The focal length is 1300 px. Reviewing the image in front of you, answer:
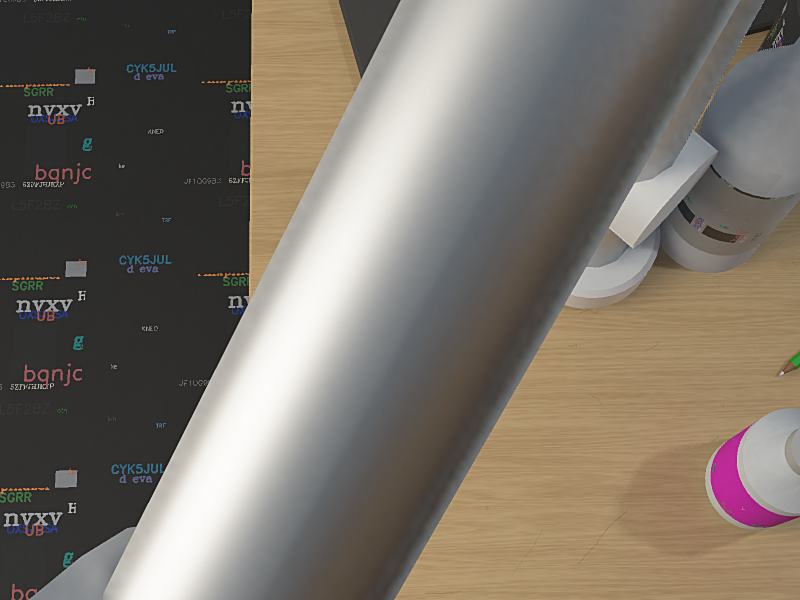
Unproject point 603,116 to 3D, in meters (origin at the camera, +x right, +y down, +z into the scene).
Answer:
(0.034, -0.031, 0.219)

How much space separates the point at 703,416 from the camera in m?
0.859

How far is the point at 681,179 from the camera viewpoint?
0.694 metres

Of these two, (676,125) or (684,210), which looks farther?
(684,210)

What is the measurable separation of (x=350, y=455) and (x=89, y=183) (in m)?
1.442

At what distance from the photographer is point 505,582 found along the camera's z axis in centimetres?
82.9

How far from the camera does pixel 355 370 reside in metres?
0.231

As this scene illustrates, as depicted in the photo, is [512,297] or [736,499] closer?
[512,297]

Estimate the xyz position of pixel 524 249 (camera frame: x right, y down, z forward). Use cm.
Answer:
(2.2, -0.9, 22.5)

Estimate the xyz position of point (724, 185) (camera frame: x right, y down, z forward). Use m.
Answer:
(0.188, -0.066, 0.749)

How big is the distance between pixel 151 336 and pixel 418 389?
1365 mm

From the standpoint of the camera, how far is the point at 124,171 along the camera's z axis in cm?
161.9

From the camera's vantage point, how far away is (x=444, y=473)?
24.5 centimetres

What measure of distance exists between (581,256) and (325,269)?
4.7 cm

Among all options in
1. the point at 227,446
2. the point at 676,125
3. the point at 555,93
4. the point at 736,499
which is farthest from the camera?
the point at 736,499

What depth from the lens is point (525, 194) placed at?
0.727 ft

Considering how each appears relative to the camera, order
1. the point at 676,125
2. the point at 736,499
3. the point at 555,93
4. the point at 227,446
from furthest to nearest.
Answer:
the point at 736,499 → the point at 676,125 → the point at 227,446 → the point at 555,93

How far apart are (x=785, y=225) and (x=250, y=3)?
971 millimetres

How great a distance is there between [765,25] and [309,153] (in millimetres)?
338

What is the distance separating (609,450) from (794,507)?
14.2cm

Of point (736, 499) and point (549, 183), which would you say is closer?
point (549, 183)

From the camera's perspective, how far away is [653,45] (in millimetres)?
217

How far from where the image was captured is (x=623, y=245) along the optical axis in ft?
2.683
